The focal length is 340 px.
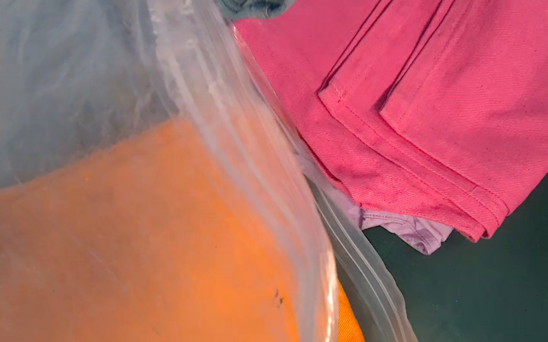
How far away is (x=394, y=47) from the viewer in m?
0.29

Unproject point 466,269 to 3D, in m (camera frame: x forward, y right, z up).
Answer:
(0.275, 0.170, -0.081)

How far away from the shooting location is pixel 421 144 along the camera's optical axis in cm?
26.4

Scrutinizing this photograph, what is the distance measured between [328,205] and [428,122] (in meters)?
0.10

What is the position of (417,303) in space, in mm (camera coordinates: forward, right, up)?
(273, 124, -107)

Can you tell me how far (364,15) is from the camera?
30.1 centimetres

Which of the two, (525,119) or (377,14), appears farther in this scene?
(377,14)

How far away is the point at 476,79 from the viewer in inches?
10.61

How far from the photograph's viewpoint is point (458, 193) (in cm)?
24.8

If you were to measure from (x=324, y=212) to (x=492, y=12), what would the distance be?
212mm

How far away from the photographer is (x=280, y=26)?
30.0 cm

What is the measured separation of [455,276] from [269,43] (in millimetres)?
246

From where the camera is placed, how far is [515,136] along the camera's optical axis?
253mm

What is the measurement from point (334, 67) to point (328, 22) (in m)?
0.04

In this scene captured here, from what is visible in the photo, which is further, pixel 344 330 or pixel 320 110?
pixel 320 110

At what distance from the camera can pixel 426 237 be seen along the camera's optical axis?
0.27 meters
